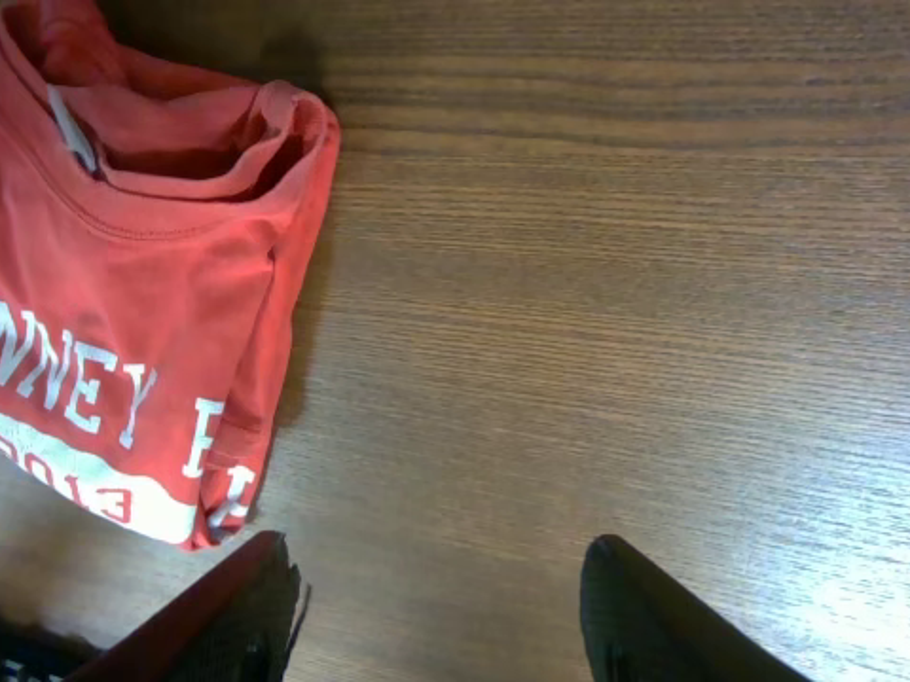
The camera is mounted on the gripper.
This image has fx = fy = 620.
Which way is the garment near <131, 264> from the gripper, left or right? Left.
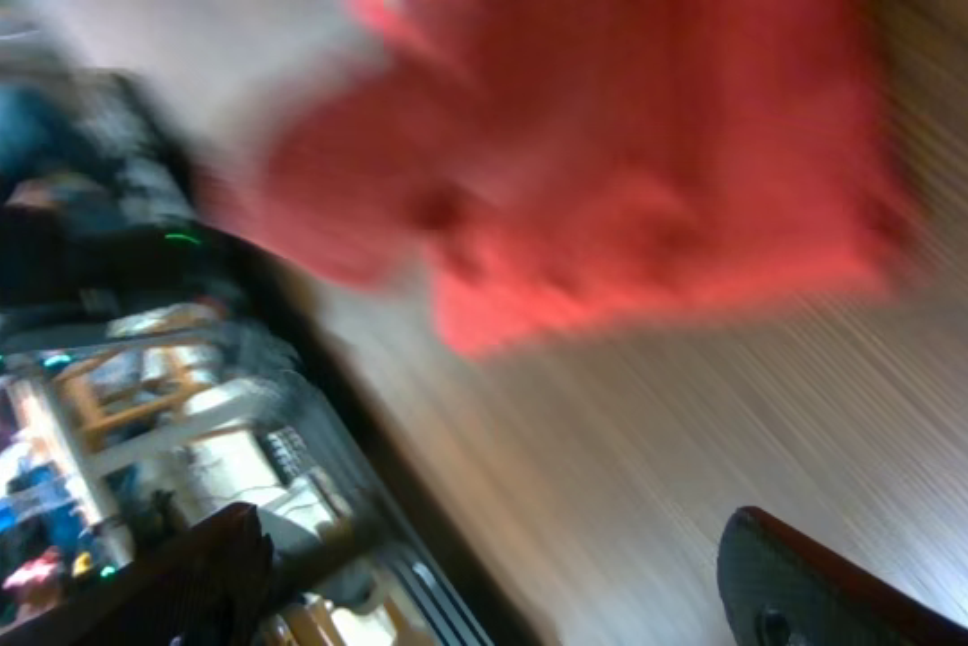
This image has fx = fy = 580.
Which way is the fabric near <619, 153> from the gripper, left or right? Right.
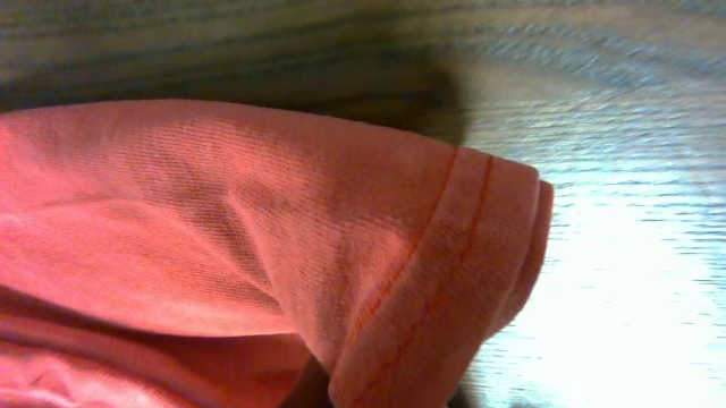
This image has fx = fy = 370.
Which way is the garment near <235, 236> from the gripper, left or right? Left.
